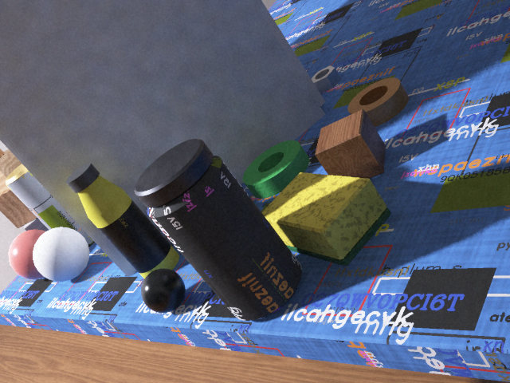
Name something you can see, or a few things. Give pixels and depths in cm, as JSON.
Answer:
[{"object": "sponge", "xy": [327, 215], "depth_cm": 45.1}]

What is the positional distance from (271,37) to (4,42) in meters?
0.269

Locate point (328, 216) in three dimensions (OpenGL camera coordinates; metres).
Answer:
(0.054, -0.018, -0.449)

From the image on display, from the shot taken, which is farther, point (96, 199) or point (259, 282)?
point (96, 199)

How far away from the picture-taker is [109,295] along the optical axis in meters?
0.661

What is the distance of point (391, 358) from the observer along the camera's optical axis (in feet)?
1.259

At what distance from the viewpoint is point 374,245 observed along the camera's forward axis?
45.6 cm

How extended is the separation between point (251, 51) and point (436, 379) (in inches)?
30.14

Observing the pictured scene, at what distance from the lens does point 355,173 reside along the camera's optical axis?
1.750ft

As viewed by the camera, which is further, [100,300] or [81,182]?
[100,300]

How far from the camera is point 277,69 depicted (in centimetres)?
67.0

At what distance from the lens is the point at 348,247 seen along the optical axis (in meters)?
0.454

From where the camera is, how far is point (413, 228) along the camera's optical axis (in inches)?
17.49

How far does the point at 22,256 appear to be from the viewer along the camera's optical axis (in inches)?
30.86

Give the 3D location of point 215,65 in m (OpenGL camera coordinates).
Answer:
(-0.042, 0.133, -0.645)

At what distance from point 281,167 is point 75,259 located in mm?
290

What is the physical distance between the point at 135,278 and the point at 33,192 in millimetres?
213

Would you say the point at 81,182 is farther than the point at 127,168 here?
No
